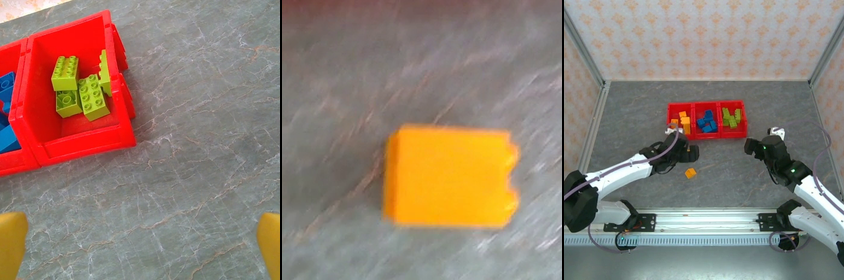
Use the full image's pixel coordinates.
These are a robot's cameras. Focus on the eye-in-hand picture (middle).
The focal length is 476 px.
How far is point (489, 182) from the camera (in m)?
0.161
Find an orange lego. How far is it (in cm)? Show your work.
Pixel: (450, 176)
Edges: (450, 226), (452, 128)
Span in the image = sqrt((452 - 450)^2 + (226 - 128)^2) = 98 px
Actual span ≈ 3.2 cm
Distance from the camera = focal length * actual span / span in the image = 476 * 3.2 / 98 = 15.5 cm
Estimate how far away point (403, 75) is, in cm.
19.3
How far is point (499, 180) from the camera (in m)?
0.162
